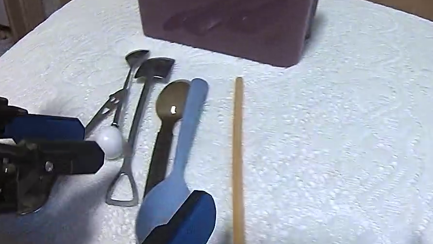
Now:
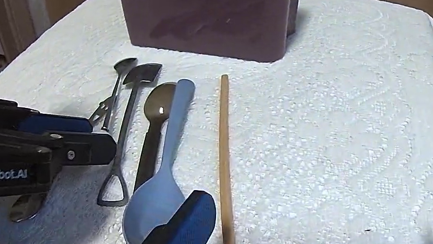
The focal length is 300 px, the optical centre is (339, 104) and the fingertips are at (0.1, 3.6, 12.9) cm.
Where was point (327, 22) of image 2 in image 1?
[343, 29]
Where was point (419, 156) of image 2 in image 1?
[426, 176]
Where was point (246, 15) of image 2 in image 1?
[262, 15]
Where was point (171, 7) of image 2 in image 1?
[186, 0]
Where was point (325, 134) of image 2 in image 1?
[338, 148]
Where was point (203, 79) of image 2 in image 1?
[217, 80]
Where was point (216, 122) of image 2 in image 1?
[229, 127]
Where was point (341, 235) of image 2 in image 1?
out of view
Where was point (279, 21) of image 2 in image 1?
[297, 27]
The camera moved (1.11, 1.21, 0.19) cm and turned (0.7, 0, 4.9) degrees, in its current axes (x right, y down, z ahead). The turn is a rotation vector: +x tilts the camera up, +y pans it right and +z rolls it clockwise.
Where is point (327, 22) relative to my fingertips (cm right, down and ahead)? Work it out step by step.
Match in image 1: (343, 29)
Lens distortion: small
With the camera's turn undone = (343, 29) rotated by (-0.7, 0, -4.9) degrees = (337, 33)
Shift in y = 33 − 22 = 11 px
Pixels from centre = 33 − 104 = -71 px
Depth = (focal length × move down − pixels from centre × move ahead) / shift = (300 × 1.21 − (-71) × 0.19) / 11 = (363 − (-13.49)) / 11 = 376.49 / 11 = 34.2 cm
Right of the camera ≈ -1.4 cm
Down from the camera ≈ -9.6 cm
Offset = (right, down, depth) − fingertips = (-1.4, -9.6, 34.2) − (0.1, 3.6, 12.9) = (-1.5, -13.2, 21.3) cm
Between the fingers? no
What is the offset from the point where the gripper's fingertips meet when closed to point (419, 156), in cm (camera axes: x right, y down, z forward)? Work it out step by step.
Match in image 1: (426, 176)
Lens distortion: too large to triangulate
Estimated depth ≈ 19.9 cm
Right of the camera ≈ 5.5 cm
Down from the camera ≈ 3.5 cm
Offset = (right, down, depth) − fingertips = (5.5, 3.5, 19.9) − (0.1, 3.6, 12.9) = (5.4, -0.1, 7.0) cm
Between the fingers? no
